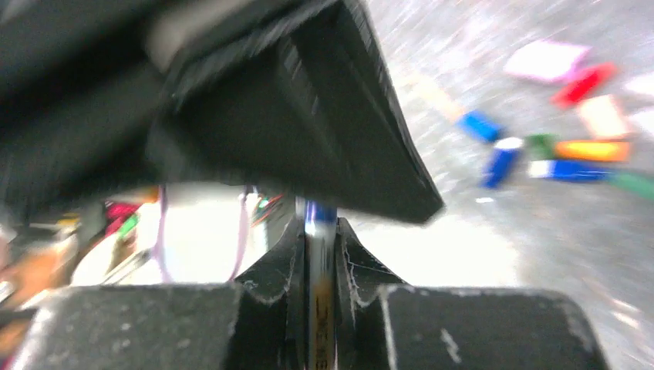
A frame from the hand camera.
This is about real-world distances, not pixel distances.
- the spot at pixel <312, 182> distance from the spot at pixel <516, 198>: 20.2cm
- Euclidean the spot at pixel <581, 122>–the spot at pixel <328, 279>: 22.4cm
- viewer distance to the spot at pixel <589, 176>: 21.7cm
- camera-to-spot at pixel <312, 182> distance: 10.3cm
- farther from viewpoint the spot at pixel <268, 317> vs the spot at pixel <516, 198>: The spot at pixel <516, 198>
